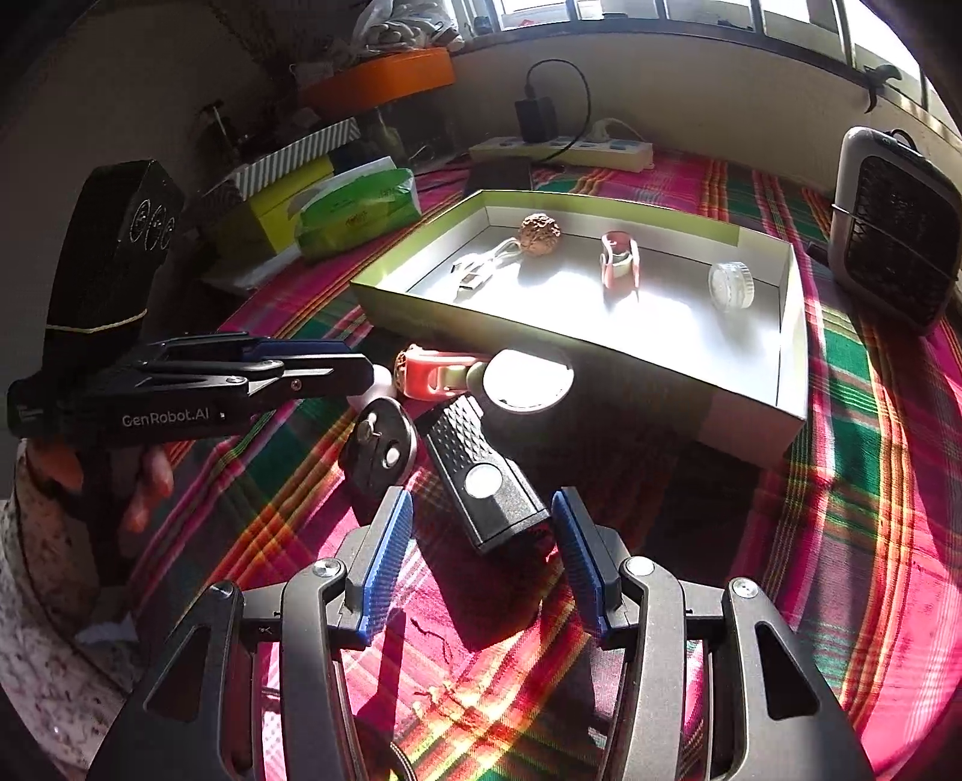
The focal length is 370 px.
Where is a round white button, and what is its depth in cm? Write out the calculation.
Location: (484, 481)
Edge pixels: (469, 494), (496, 467)
Span in pixels = sqrt((496 - 469)^2 + (494 - 467)^2) = 38 px
Actual span: about 1.3 cm
Distance from the camera = focal length * actual span / span in pixels = 370 * 1.3 / 38 = 12.7 cm
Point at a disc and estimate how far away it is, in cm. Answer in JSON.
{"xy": [379, 451], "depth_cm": 14.7}
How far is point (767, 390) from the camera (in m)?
0.14
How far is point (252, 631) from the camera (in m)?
0.06
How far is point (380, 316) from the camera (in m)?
0.22
